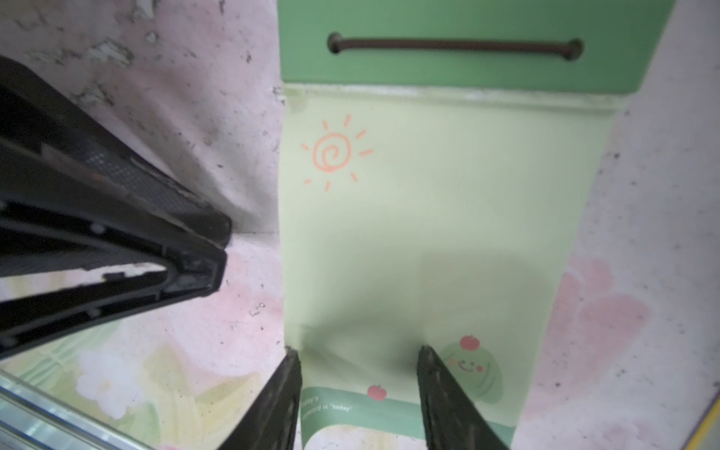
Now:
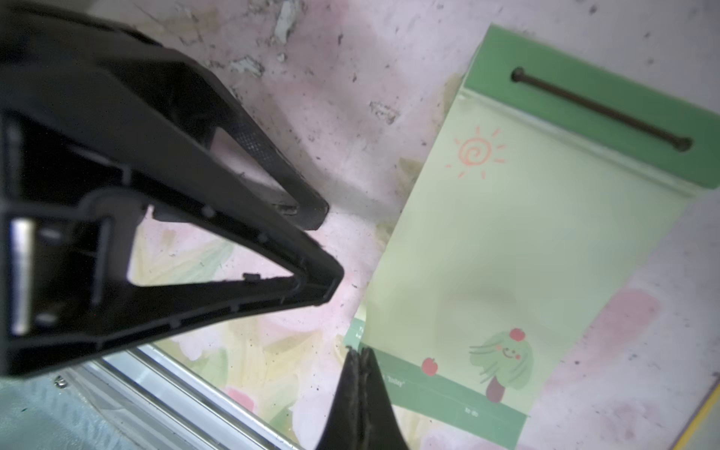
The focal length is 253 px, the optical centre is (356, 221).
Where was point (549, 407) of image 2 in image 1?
[530, 437]
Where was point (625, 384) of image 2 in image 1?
[614, 403]
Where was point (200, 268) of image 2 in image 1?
hidden
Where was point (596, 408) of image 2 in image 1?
[583, 433]
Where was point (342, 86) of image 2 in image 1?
[235, 69]
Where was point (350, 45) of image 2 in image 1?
[236, 13]
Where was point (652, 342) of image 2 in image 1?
[643, 354]
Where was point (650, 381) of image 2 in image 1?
[643, 398]
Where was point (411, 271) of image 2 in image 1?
[347, 300]
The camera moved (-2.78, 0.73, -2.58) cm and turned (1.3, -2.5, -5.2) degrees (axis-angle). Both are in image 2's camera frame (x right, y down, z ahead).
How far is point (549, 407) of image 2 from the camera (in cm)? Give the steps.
Match in image 1: (530, 437)
Lens distortion: small, but non-square pixels can throw off triangulation
Depth by eye ~ 13.2 cm
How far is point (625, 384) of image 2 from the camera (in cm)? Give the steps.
Match in image 1: (614, 403)
Lens distortion: small, but non-square pixels can throw off triangulation
Depth by eye ~ 12.2 cm
